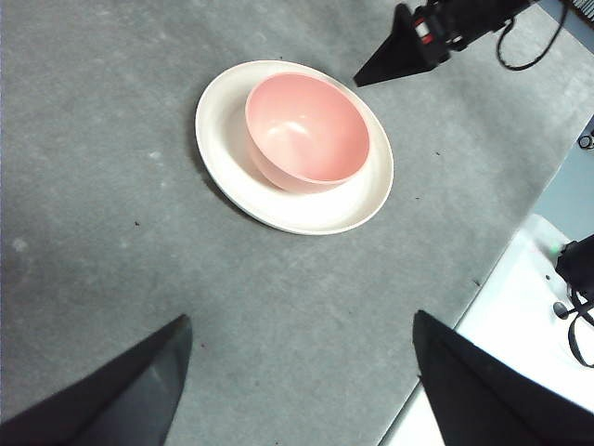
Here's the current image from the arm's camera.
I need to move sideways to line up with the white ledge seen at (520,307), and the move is two hundred twenty-three millimetres to the right.
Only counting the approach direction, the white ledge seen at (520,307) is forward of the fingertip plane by two hundred seventy-six millimetres.
